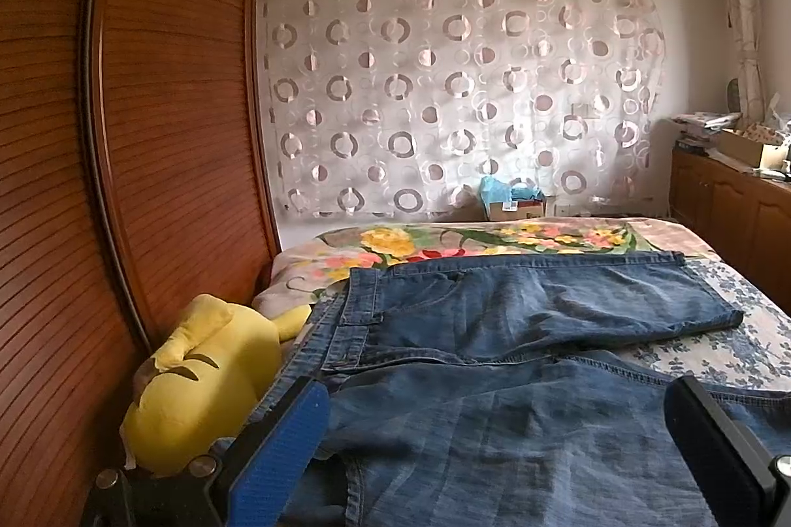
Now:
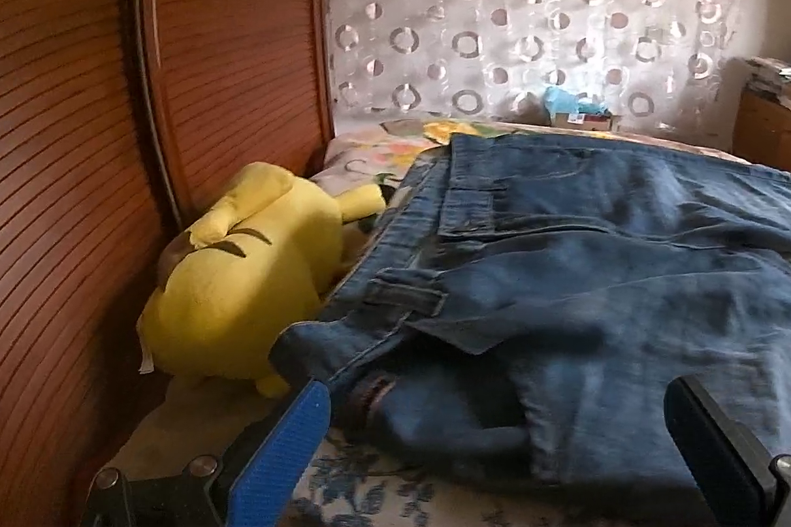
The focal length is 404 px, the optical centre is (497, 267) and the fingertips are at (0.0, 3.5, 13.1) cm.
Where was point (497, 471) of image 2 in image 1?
out of view
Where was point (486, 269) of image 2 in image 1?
[337, 401]
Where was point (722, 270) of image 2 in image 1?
[533, 381]
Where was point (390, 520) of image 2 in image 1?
out of view
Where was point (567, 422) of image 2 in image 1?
[370, 504]
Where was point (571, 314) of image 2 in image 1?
[382, 434]
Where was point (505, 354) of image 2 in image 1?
[345, 459]
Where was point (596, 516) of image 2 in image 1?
out of view
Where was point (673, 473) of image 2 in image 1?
out of view
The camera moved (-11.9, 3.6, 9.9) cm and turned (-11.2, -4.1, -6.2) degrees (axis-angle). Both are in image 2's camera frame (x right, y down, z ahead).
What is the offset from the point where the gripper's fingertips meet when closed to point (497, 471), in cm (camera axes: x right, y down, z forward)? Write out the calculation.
In image 1: out of view, so can't triangulate
Depth ≈ 16.7 cm
Right of the camera ≈ 0.0 cm
Down from the camera ≈ 9.3 cm
From the fingertips = (right, down, depth) - fingertips = (0.0, 9.3, 16.7) - (0.0, 3.5, 13.1) = (0.0, 5.8, 3.6) cm
Would the fingertips close on that exact spot? no
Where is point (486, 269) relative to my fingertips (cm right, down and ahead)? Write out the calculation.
In image 1: (337, 401)
Lens distortion: too large to triangulate
Depth ≈ 24.7 cm
Right of the camera = (x - centre x) × depth / focal length = (486 - 497) × 24.7 / 404 = -0.7 cm
Down from the camera = (y - centre y) × depth / focal length = (269 - 267) × 24.7 / 404 = 0.1 cm
From the fingertips = (right, down, depth) - fingertips = (-0.7, 0.1, 24.7) - (0.0, 3.5, 13.1) = (-0.7, -3.4, 11.6) cm
Would the fingertips close on that exact spot? no
